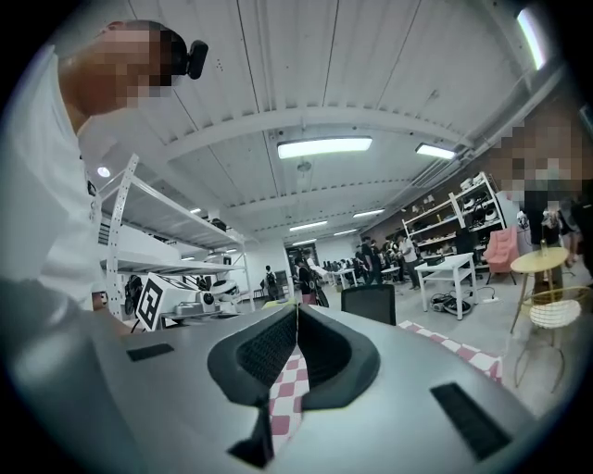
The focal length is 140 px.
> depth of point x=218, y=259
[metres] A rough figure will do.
1.85 m
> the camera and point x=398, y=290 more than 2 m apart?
Yep
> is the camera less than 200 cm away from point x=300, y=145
Yep
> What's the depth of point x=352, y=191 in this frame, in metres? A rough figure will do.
3.26 m
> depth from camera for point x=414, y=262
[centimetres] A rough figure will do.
285 cm
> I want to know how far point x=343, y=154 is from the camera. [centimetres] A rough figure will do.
212 cm
